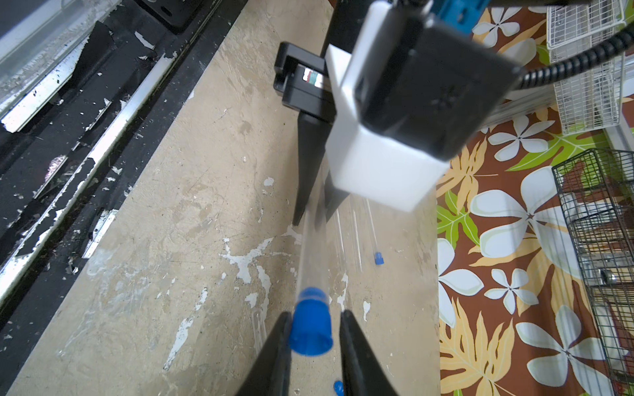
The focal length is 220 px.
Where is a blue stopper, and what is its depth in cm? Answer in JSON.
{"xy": [311, 330], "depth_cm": 7.8}
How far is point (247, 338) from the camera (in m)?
0.253
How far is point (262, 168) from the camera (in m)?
0.307
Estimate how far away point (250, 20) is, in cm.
34.1
